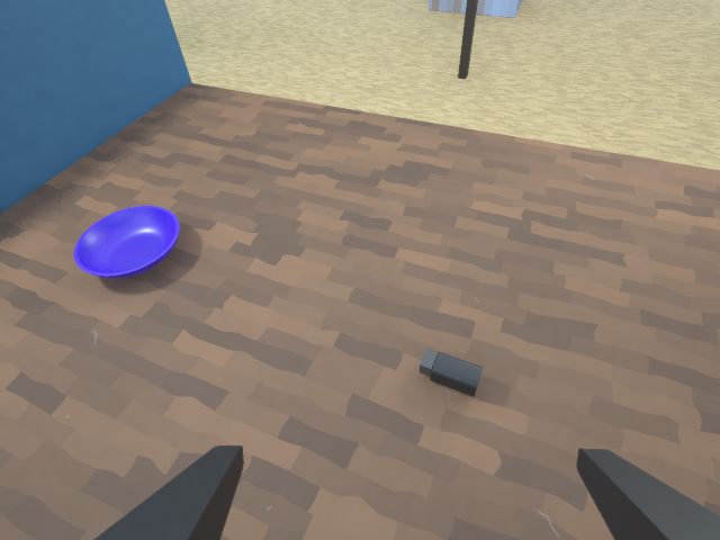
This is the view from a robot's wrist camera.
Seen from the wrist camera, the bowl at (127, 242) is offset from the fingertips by 244 mm to the left.
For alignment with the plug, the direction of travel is right.
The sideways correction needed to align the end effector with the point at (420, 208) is 45 mm to the right.
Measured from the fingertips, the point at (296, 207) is 384 mm away.
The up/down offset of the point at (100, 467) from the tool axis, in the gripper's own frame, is 132 mm down.
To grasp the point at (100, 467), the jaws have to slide left.
